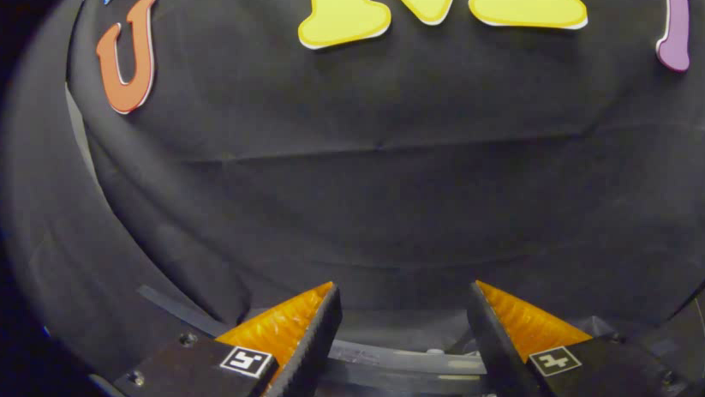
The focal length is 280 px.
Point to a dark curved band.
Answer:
[400,372]

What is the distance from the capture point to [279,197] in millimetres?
526

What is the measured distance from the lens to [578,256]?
45.0 cm

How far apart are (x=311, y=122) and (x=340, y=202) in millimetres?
173

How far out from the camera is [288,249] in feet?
2.076

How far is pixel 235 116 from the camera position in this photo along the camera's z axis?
426 mm

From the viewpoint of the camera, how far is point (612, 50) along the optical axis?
0.612 ft

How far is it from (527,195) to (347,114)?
1.063 ft

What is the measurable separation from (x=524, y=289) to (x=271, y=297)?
29.98 inches

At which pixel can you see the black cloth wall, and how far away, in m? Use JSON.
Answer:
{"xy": [409, 153], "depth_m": 0.397}

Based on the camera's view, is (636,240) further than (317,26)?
Yes

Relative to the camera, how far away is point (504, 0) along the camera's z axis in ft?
0.674

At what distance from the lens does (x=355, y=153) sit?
419 millimetres

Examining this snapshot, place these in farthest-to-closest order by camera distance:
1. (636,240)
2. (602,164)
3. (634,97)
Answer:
(636,240) > (602,164) > (634,97)

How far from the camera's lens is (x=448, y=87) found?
1.030ft

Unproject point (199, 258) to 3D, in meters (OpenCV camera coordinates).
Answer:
(-0.526, 0.232, 0.799)

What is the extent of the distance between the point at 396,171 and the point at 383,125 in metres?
0.087

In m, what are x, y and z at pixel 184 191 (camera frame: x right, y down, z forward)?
(-0.429, -0.011, 0.599)

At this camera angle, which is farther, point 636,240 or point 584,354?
point 636,240
